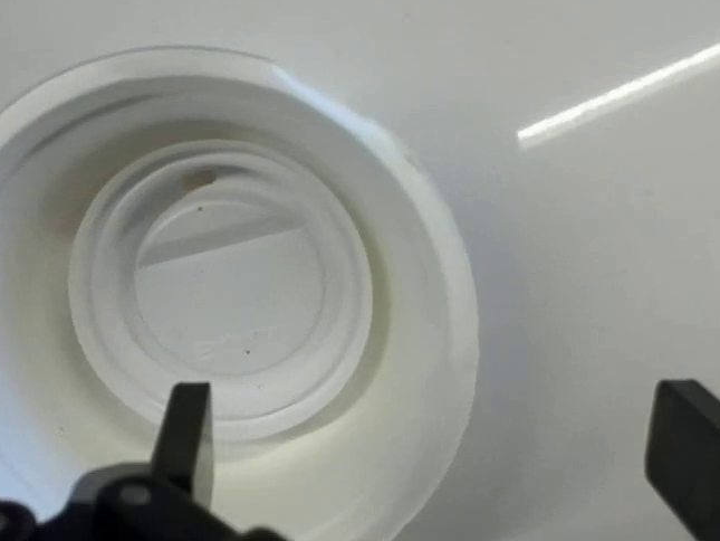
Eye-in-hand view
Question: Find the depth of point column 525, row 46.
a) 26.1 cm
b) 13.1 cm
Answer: a

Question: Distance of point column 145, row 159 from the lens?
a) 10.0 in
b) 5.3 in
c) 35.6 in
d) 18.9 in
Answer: a

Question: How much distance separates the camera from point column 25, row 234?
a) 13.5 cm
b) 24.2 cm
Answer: b

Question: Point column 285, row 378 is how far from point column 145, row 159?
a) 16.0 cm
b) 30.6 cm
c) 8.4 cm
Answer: c

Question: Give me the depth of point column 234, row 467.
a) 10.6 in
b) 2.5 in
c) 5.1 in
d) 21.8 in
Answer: a

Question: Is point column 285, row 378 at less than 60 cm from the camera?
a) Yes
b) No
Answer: a

